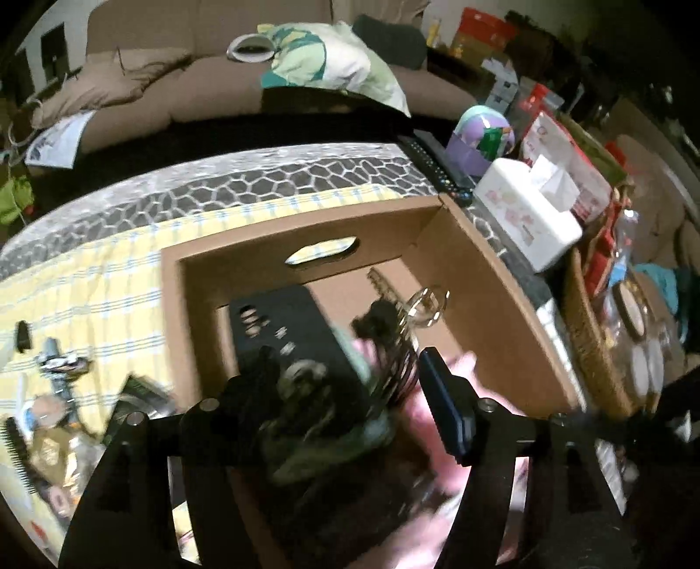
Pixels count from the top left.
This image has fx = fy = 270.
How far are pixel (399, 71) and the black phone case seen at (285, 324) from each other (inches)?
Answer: 47.8 in
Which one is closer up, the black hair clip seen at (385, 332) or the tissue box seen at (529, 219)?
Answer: the black hair clip
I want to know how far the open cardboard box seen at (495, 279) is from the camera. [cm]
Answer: 18.8 cm
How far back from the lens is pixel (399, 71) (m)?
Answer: 0.897 m
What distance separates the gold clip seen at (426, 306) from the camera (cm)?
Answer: 25.3 cm
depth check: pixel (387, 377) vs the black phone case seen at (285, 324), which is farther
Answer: the black phone case seen at (285, 324)
